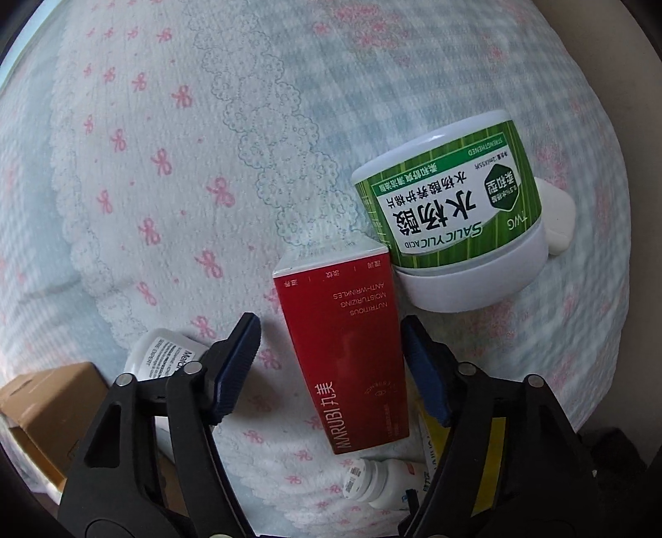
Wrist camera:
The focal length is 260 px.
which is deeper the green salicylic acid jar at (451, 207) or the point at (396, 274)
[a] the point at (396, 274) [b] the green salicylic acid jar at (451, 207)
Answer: a
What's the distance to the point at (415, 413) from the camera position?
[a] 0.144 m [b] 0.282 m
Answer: a
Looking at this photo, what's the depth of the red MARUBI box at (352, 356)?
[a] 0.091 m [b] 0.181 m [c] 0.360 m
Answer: a
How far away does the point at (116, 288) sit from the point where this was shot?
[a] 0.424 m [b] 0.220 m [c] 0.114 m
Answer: c
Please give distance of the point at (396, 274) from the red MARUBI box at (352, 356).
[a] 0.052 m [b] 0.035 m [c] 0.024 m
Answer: b
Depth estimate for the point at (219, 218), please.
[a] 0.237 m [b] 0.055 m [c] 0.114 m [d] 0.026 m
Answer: c
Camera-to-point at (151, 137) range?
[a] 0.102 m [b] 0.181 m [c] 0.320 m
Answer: a
